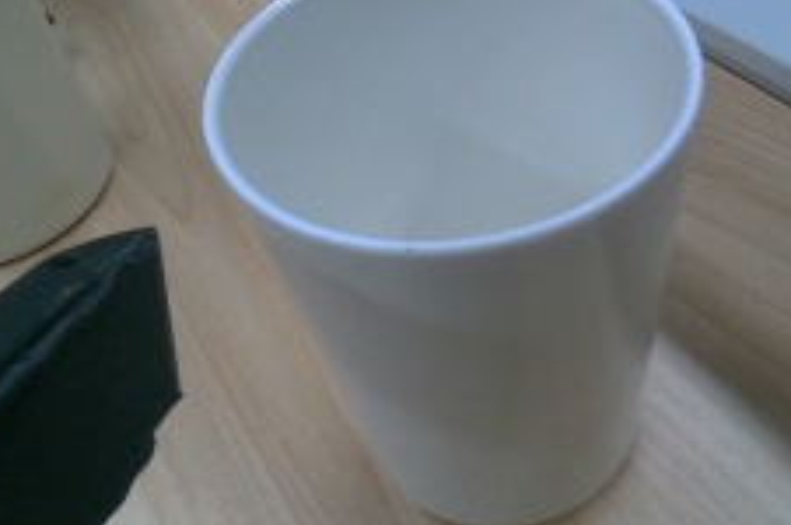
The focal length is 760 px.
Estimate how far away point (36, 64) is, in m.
0.22
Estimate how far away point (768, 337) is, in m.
0.19
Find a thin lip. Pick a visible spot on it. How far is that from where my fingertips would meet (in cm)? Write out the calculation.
Where the fingertips would meet: at (534, 236), depth ≈ 11.2 cm
Thin lip: at (313, 232), depth ≈ 9.3 cm
Forward = object depth − fingertip depth = 9.3 − 11.2 = -1.9 cm
Right of the fingertips ≈ -2.8 cm
Down from the fingertips ≈ -0.2 cm
Straight-line distance = √(forward² + right² + down²) = √((-1.9)² + (-2.8)² + (-0.2)²) = 3.4 cm
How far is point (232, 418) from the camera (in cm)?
19.0
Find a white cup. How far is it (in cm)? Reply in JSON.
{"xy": [456, 92], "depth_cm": 15.3}
